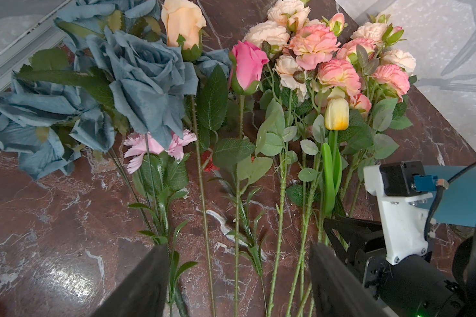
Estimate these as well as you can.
How far past the fingertips, in the pointing direction, is the yellow tulip at (336, 114)?
8.7 inches
The yellow tulip at (336, 114) - right of the hand or not? Write 1 for yes and 0 for no.
1
